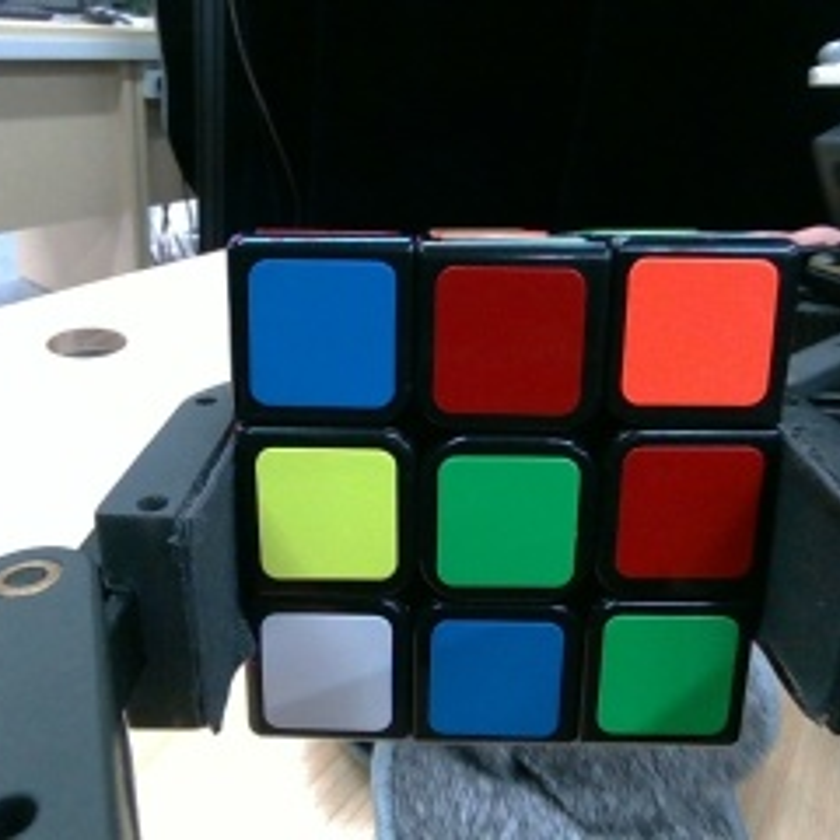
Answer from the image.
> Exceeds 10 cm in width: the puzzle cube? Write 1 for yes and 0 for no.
0
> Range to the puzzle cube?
about 8.9 cm
